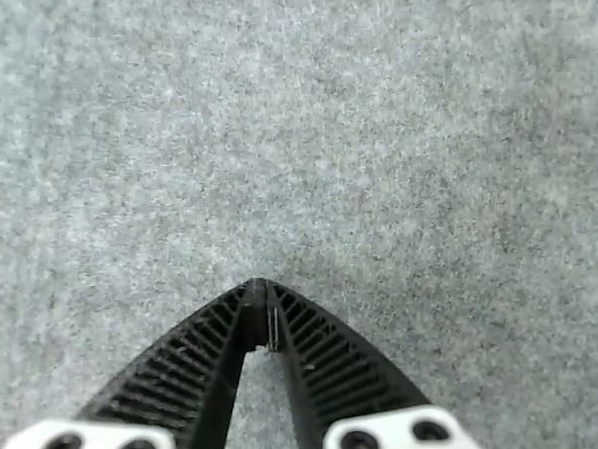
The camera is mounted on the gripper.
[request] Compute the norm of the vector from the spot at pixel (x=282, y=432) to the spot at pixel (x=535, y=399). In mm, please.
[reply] 74
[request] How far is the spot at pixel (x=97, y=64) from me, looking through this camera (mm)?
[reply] 144
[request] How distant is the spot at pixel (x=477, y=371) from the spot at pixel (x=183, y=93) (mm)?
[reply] 124
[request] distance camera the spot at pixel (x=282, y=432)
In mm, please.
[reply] 133
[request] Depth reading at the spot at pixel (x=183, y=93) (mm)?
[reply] 144
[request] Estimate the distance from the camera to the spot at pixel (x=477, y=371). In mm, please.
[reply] 135
